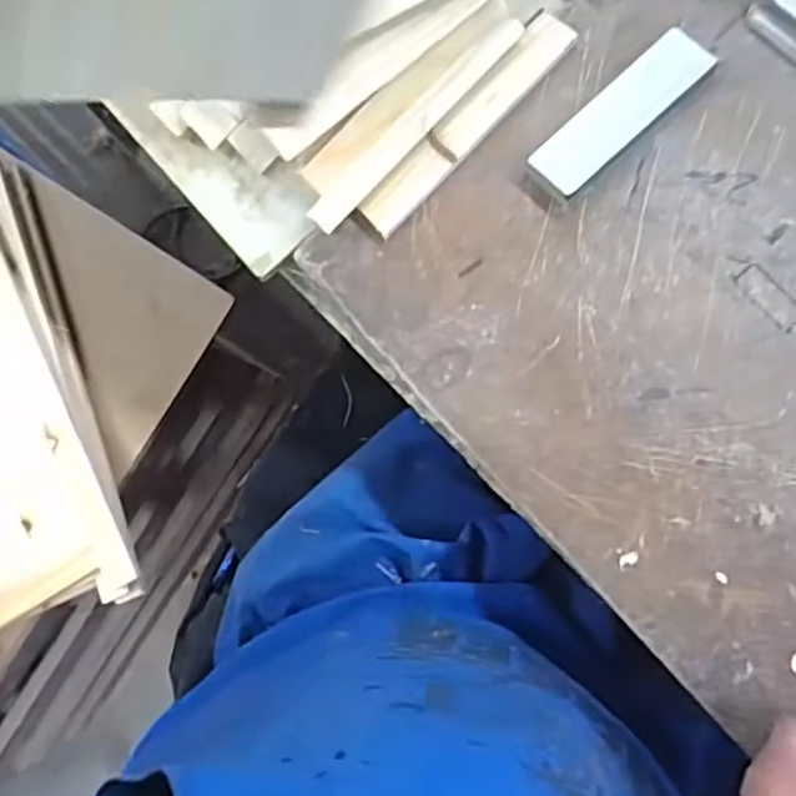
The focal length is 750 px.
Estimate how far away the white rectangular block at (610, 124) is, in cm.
41.7
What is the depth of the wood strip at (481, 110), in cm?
42.3
